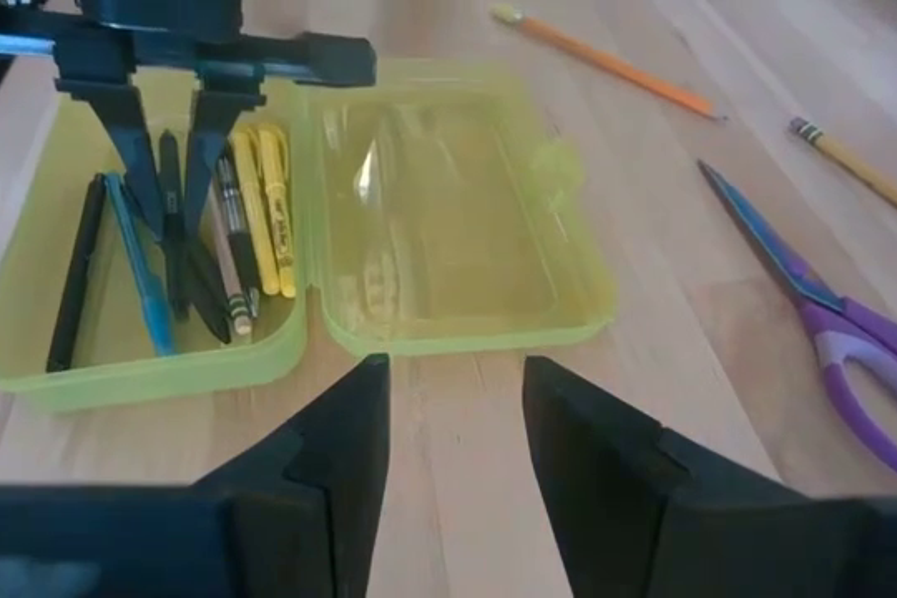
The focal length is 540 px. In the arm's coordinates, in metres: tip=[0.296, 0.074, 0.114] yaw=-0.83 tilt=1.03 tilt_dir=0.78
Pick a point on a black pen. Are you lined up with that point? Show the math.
Black pen: at (72, 299)
Going straight down, the gripper lands at: (453, 545)
Error right in the image ≈ -0.184 m
Error up in the image ≈ 0.111 m
Image right, in the arm's axes = (cos(yaw), sin(yaw)) = (cos(-0.83), sin(-0.83)) = (0.675, -0.738)
Image up, in the arm's axes = (-sin(yaw), cos(yaw)) = (0.738, 0.675)
Move = error right × image right + error up × image up = -0.184 × (0.675, -0.738) + 0.111 × (0.738, 0.675) = (-0.042, 0.211) m
Goal = tip + move = (0.296, 0.074) + (-0.042, 0.211) = (0.254, 0.285) m
Length of the move = √((-0.042)² + 0.211²) = 0.215 m
Lined up (within 0.02 m)? 0.215 ≥ 0.02, so no
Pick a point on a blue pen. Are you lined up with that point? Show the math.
Blue pen: at (150, 289)
Going straight down, the gripper lands at: (453, 545)
Error right in the image ≈ -0.145 m
Error up in the image ≈ 0.117 m
Image right, in the arm's axes = (cos(yaw), sin(yaw)) = (cos(-0.83), sin(-0.83)) = (0.675, -0.738)
Image up, in the arm's axes = (-sin(yaw), cos(yaw)) = (0.738, 0.675)
Move = error right × image right + error up × image up = -0.145 × (0.675, -0.738) + 0.117 × (0.738, 0.675) = (-0.012, 0.186) m
Goal = tip + move = (0.296, 0.074) + (-0.012, 0.186) = (0.284, 0.260) m
Length of the move = √((-0.012)² + 0.186²) = 0.186 m
Lined up (within 0.02 m)? 0.186 ≥ 0.02, so no
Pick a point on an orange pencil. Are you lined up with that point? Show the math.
Orange pencil: at (542, 27)
Going straight down, the gripper lands at: (453, 545)
Error right in the image ≈ 0.089 m
Error up in the image ≈ 0.373 m
Image right, in the arm's axes = (cos(yaw), sin(yaw)) = (cos(-0.83), sin(-0.83)) = (0.675, -0.738)
Image up, in the arm's axes = (-sin(yaw), cos(yaw)) = (0.738, 0.675)
Move = error right × image right + error up × image up = 0.089 × (0.675, -0.738) + 0.373 × (0.738, 0.675) = (0.335, 0.186) m
Goal = tip + move = (0.296, 0.074) + (0.335, 0.186) = (0.631, 0.260) m
Length of the move = √(0.335² + 0.186²) = 0.383 m
Lined up (within 0.02 m)? 0.383 ≥ 0.02, so no
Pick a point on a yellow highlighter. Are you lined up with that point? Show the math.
Yellow highlighter: at (271, 135)
Going straight down, the gripper lands at: (453, 545)
Error right in the image ≈ -0.102 m
Error up in the image ≈ 0.237 m
Image right, in the arm's axes = (cos(yaw), sin(yaw)) = (cos(-0.83), sin(-0.83)) = (0.675, -0.738)
Image up, in the arm's axes = (-sin(yaw), cos(yaw)) = (0.738, 0.675)
Move = error right × image right + error up × image up = -0.102 × (0.675, -0.738) + 0.237 × (0.738, 0.675) = (0.106, 0.235) m
Goal = tip + move = (0.296, 0.074) + (0.106, 0.235) = (0.402, 0.309) m
Length of the move = √(0.106² + 0.235²) = 0.258 m
Lined up (within 0.02 m)? 0.258 ≥ 0.02, so no
